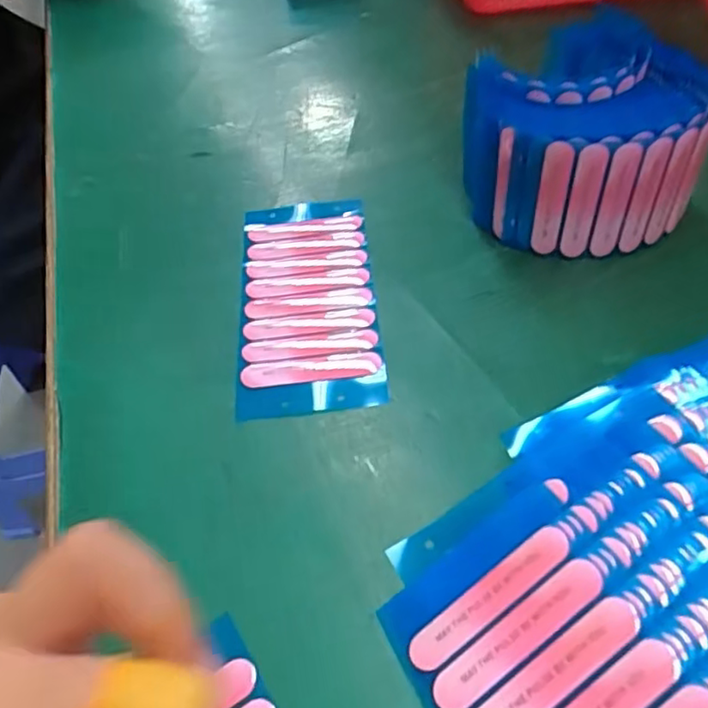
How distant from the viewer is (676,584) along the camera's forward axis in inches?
6.11

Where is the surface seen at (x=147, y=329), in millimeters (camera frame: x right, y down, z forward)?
(-84, -10, 262)

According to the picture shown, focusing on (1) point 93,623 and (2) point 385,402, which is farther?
(2) point 385,402

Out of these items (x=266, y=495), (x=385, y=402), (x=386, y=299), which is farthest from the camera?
(x=386, y=299)

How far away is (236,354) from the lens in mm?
246

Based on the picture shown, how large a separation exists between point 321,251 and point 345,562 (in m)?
0.14

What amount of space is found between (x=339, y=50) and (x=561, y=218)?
230mm

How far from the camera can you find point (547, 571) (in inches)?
6.48

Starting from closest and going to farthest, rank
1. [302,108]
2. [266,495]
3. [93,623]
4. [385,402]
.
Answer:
[93,623] < [266,495] < [385,402] < [302,108]

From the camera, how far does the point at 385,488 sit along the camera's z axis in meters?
0.21

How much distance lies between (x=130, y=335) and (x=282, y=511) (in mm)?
106

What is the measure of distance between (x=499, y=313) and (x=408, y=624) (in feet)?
0.41

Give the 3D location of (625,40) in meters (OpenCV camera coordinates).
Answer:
(0.111, -0.128, 0.258)

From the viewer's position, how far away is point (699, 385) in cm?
19.6

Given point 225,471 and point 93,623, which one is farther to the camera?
point 225,471

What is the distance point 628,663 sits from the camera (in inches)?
5.79

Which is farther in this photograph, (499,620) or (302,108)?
(302,108)

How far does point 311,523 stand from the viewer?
19.8 centimetres

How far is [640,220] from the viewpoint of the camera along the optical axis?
249mm

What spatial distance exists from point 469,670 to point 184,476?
0.11 meters

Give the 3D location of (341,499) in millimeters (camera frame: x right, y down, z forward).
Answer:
(-4, 46, 203)

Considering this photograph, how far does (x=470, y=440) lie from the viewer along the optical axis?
0.702 feet

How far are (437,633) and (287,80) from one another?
0.32m
